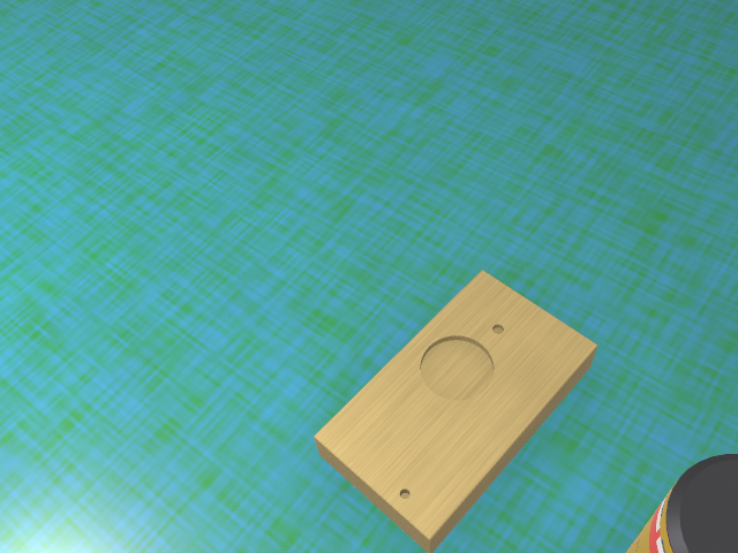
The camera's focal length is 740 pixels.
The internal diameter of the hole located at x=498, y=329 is 0.7 cm.
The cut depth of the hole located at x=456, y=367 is 0.5 cm.
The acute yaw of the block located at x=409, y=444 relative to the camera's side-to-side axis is 47°.
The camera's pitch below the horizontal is 54°.
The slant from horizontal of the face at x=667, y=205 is 0°.
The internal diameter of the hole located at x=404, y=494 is 0.6 cm.
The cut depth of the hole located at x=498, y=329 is 0.4 cm.
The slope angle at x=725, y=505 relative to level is 0°.
